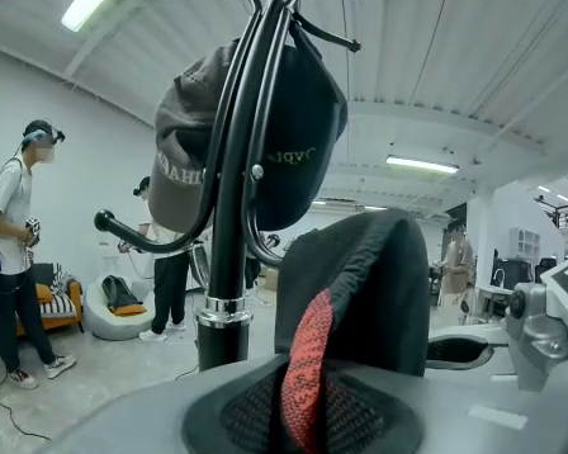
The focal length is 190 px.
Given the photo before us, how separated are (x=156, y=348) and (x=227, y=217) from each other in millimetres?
2067

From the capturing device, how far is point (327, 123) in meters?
0.173

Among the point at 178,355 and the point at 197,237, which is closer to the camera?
the point at 197,237

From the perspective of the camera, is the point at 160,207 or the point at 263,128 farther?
the point at 160,207

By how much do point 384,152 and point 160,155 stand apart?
12.415 feet

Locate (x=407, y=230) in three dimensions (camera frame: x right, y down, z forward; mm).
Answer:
(69, 0, 95)

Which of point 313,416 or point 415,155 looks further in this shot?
point 415,155

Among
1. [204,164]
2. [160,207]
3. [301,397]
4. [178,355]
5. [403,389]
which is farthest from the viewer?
[178,355]

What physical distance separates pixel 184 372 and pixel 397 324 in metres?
1.760

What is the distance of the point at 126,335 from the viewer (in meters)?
1.419

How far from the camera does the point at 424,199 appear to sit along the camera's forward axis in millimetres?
3906

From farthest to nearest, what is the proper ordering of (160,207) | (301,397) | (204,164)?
(160,207), (204,164), (301,397)

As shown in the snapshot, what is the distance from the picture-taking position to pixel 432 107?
184.6cm

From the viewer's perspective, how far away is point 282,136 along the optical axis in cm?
17.4

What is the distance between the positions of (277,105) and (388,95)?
260.4 centimetres

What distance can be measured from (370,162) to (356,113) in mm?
1695

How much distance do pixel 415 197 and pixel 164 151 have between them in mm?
4936

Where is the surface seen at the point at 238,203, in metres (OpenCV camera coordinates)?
(-0.037, -0.020, 0.159)

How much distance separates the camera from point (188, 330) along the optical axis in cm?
190.2

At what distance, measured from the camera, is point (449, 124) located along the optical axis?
1814mm

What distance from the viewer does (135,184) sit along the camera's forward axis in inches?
99.43

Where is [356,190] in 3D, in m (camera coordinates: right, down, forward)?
(1.619, -0.845, 4.158)

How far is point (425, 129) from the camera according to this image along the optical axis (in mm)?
2298
